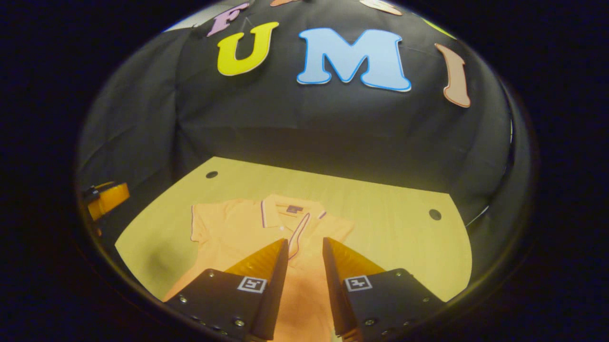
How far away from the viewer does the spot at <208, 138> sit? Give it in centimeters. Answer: 69 centimeters
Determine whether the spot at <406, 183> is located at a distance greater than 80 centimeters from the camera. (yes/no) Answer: no
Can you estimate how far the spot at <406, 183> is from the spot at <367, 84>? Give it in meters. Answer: 0.43 meters
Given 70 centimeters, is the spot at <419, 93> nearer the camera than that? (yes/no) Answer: yes
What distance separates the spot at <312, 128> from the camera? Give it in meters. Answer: 0.50 meters
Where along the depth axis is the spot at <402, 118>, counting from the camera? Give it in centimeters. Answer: 38 centimeters
